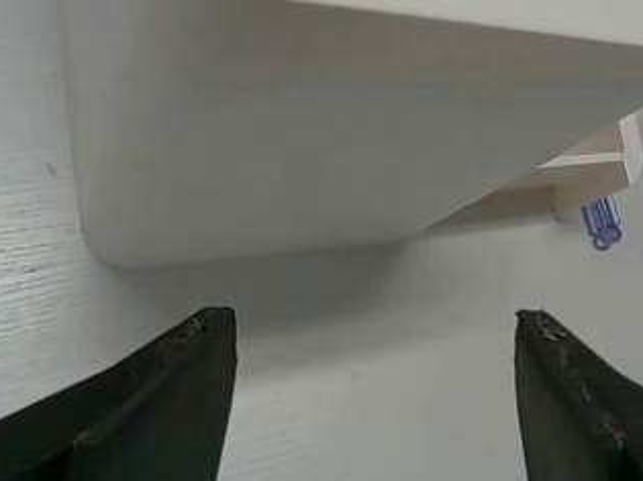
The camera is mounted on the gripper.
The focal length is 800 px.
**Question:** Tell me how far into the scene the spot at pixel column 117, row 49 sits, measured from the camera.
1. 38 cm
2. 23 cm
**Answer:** 2

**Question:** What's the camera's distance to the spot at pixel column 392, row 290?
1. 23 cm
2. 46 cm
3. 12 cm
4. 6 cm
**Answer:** 2

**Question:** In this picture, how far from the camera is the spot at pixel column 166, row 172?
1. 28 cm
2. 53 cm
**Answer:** 1

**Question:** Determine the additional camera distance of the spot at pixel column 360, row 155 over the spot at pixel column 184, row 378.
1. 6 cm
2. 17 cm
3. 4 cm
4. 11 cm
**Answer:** 2

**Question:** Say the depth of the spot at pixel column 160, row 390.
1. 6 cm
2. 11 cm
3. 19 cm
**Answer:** 2

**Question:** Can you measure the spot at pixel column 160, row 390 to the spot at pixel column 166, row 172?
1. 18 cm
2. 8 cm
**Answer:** 1

